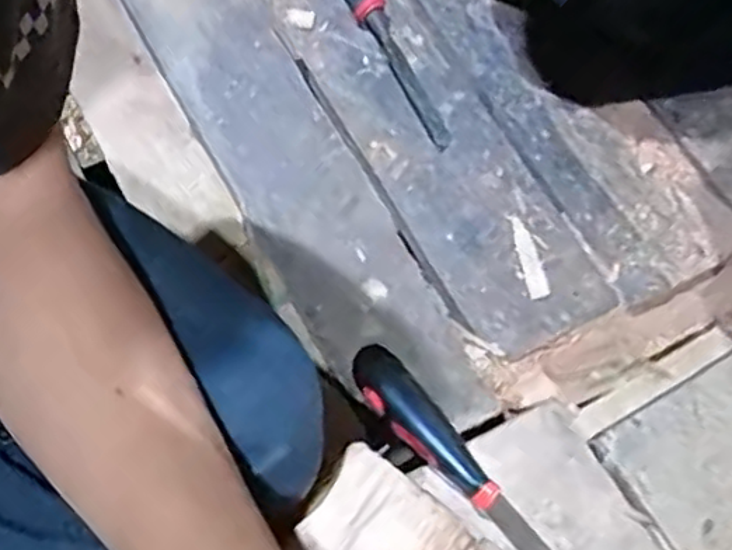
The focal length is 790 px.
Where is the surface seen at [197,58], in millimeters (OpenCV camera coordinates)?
(-134, -171, 610)

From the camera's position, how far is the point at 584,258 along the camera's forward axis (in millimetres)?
613

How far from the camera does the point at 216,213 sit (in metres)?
0.569

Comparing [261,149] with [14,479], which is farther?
[261,149]

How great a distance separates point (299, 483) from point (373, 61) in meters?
0.390

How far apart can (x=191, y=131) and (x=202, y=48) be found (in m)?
0.072

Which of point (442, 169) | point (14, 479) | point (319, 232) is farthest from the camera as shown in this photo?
point (442, 169)

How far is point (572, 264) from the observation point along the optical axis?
609 mm

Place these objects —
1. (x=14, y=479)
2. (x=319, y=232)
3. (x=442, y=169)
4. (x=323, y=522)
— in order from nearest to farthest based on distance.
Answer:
(x=14, y=479), (x=323, y=522), (x=319, y=232), (x=442, y=169)

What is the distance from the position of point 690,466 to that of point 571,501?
8.8cm

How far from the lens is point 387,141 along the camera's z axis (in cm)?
62.4

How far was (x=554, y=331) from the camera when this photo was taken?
0.586m

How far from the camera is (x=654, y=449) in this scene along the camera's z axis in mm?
564

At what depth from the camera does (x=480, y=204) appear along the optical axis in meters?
0.611

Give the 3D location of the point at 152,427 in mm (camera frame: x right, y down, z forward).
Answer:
(-77, 55, 272)

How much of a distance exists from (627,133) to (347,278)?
25.9cm

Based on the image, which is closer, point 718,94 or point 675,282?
point 675,282

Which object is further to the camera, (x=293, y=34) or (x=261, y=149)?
(x=293, y=34)

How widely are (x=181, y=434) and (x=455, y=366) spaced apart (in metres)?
0.302

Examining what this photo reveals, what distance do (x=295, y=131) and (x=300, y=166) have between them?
3.2 cm

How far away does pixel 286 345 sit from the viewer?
14.16 inches

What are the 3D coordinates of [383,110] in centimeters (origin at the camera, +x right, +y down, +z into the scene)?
(1.0, -12.9, 63.8)

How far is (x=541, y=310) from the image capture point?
589mm
